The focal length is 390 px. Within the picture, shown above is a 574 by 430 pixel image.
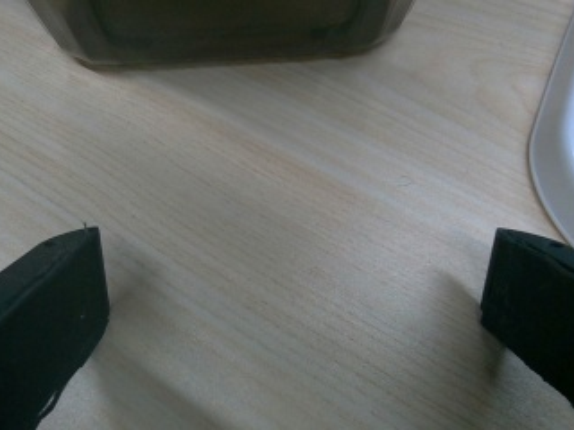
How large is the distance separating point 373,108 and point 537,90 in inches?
2.25

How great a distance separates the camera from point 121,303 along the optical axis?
95mm

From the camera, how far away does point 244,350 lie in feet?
0.304

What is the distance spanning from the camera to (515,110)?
0.133 m

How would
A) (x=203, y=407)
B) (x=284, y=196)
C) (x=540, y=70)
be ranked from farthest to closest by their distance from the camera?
1. (x=540, y=70)
2. (x=284, y=196)
3. (x=203, y=407)

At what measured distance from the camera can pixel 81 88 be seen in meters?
0.126

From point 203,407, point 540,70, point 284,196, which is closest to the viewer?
point 203,407

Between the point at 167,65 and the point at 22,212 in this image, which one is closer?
the point at 22,212

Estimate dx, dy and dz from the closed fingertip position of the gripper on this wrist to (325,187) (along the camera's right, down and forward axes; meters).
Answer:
(0.010, -0.015, 0.002)

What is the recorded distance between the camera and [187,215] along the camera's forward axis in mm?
108

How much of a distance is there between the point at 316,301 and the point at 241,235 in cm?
2.7

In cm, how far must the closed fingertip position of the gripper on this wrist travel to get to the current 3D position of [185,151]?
4.1

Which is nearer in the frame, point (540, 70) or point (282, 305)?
point (282, 305)

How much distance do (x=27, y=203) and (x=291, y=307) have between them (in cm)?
8.0

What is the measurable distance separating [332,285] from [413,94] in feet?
0.240

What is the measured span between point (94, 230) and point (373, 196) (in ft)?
0.246

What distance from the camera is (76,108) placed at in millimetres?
122

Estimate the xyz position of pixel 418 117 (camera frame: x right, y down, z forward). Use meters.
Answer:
(0.042, -0.032, 0.129)

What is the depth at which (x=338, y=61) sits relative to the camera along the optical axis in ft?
0.453

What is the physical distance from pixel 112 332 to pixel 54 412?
0.020m

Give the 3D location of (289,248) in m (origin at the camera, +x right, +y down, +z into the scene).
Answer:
(0.001, 0.009, 0.105)

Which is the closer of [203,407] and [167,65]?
[203,407]

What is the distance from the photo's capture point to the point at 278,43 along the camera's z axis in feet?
0.415

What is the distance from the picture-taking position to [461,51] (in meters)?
0.144

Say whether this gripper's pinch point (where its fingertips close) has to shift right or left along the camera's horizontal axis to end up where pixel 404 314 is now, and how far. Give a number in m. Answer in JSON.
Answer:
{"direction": "right", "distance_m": 0.028}

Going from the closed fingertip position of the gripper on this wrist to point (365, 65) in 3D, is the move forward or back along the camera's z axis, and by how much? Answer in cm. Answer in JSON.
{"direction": "forward", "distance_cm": 2.5}

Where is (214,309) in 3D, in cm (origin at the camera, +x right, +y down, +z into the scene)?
(-1.8, 2.4, 9.6)
